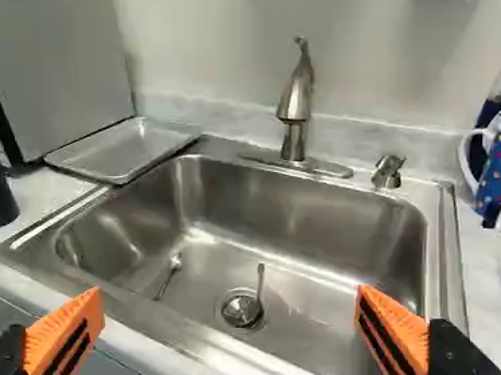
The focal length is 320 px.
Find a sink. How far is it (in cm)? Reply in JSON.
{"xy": [256, 229], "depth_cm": 74.8}
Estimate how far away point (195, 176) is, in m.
0.758
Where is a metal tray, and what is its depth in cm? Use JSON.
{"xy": [121, 148], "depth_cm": 78.3}
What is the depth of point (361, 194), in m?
0.606
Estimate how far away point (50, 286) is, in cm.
41.6
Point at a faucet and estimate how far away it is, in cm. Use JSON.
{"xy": [295, 106], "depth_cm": 43.2}
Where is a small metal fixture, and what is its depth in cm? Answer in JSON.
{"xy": [389, 171], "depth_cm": 59.7}
